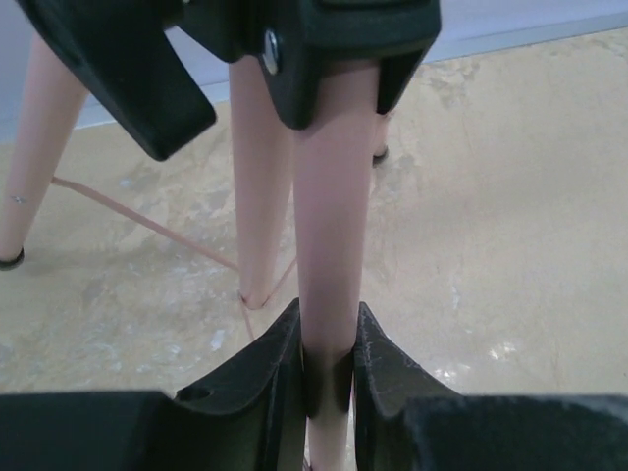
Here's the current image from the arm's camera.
pixel column 193, row 260 camera depth: 0.335 m
camera depth of pixel column 453, row 28: 0.439 m
range delta pixel column 584, row 117 minus pixel column 112, row 247: 0.085 m
depth at pixel column 551, row 387: 0.313 m
sensor-to-pixel column 132, row 239 distance: 0.338 m
